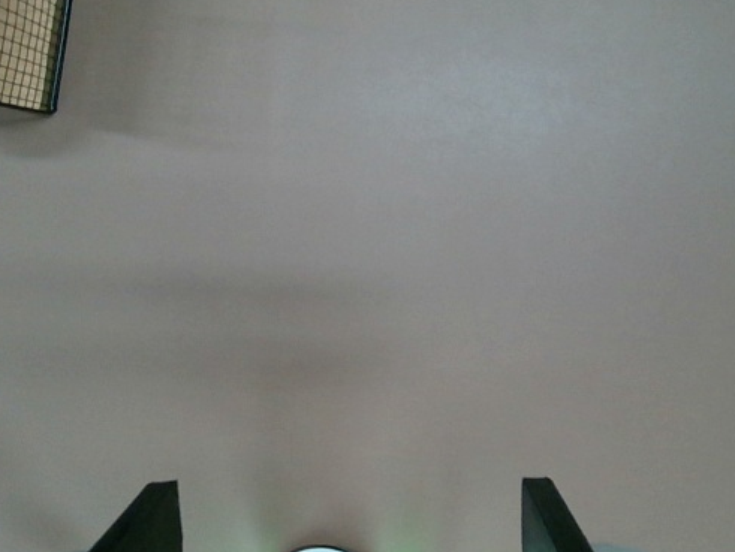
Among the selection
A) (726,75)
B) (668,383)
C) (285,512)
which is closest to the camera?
(726,75)

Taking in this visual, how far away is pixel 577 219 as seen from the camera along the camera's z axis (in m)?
0.659

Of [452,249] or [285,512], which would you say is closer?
[452,249]

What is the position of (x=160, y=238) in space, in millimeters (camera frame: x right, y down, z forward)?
(-238, -43, 678)

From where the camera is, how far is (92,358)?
2.314ft

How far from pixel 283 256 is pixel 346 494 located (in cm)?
30.9

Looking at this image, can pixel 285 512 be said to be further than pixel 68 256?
Yes

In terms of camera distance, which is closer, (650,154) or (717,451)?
(650,154)

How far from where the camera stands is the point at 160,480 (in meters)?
0.730

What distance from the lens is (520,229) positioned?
0.663 m

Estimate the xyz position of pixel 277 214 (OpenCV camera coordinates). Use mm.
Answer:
(-102, -70, 669)

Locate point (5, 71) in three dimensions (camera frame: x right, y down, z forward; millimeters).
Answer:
(-342, -194, 558)

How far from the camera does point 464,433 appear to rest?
707mm

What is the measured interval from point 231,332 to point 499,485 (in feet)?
1.251

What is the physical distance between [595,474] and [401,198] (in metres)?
0.421

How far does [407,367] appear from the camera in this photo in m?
0.695

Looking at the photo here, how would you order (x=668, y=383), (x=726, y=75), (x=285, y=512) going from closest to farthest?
(x=726, y=75) → (x=668, y=383) → (x=285, y=512)

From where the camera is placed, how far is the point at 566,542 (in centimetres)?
11.5

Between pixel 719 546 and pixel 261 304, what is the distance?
66.0 cm

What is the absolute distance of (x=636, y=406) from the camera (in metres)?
0.694

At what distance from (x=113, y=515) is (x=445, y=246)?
0.538m

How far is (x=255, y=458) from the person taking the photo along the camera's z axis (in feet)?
2.367

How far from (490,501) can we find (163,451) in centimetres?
41.2
